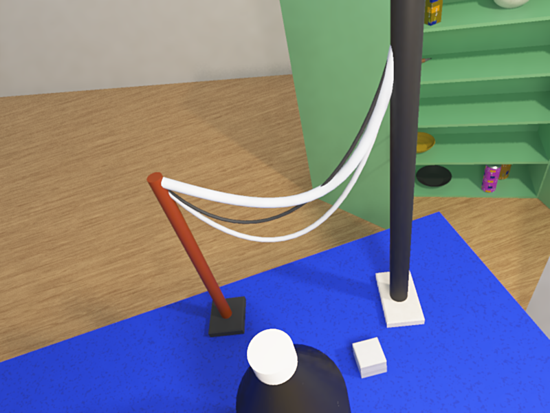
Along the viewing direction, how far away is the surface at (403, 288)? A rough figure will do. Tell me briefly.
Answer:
Looks like 56 centimeters.
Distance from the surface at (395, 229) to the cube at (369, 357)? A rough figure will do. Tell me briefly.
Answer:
It comes to 17 centimeters.
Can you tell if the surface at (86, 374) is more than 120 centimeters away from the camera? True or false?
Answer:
false
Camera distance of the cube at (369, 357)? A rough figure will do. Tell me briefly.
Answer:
About 52 centimeters from the camera.
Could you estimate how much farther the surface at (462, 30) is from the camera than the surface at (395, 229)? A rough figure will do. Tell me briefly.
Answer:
by 89 centimeters
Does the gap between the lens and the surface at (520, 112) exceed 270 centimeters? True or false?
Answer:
false
